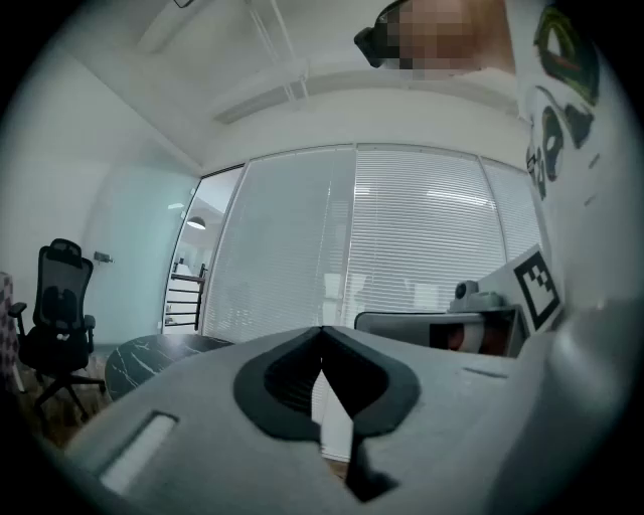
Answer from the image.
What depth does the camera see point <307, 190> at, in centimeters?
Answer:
112.7
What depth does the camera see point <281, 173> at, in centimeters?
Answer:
125.4
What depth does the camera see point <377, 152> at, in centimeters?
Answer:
106.4
